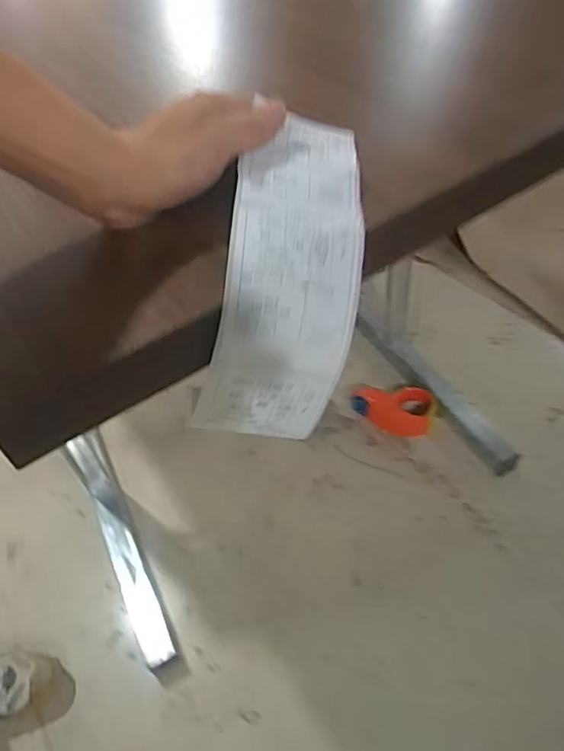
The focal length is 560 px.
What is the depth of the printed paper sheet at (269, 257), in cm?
36.2
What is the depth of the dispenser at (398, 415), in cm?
124.1
